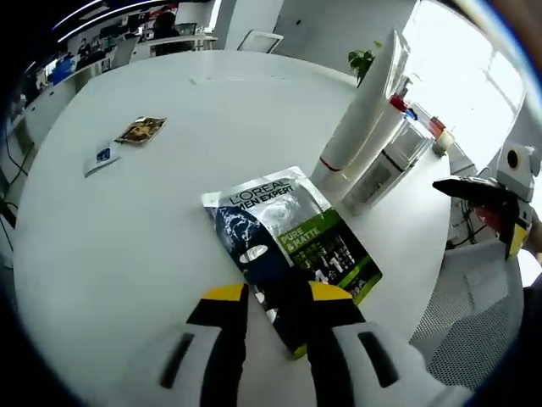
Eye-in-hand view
Input: Is pixel 238,97 nearer than 690 mm to the camera or not? Yes or no?
Output: yes
Input: Who's closer to the camera, pixel 367,174 or pixel 295,354?
Output: pixel 295,354
Input: Looking at this photo, what's the depth of pixel 234,201?
Output: ~161 mm
Input: Could you tell me how far apart the round white table at pixel 126,255 and pixel 295,354 really are?
Output: ~157 mm
Input: Tell me how far into the scene the round white table at pixel 126,255 sits, measured from the camera.
Output: ~106 mm
Input: Nearer to camera: pixel 303,354, or pixel 251,144?
Output: pixel 303,354
Input: Estimate how far pixel 251,144 lies from pixel 238,97 in the physical scene.
Output: ~153 mm
Input: What is the distance between the camera and pixel 307,267?
Output: ~141 mm
